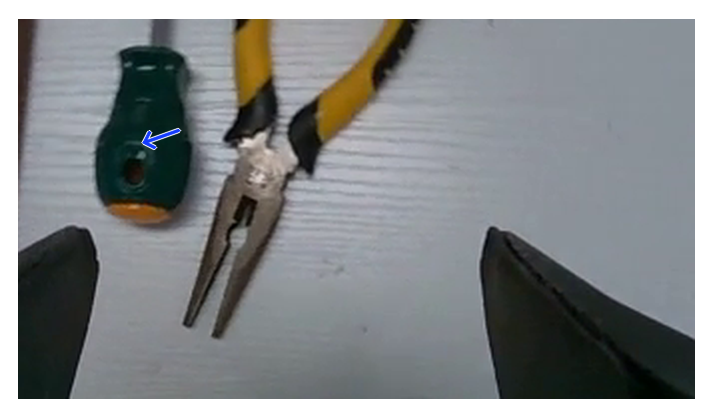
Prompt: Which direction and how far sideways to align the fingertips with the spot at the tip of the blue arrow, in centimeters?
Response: Estimate: 5.3 cm to the left.

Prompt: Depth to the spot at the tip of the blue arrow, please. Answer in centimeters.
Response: 26.3 cm from the camera.

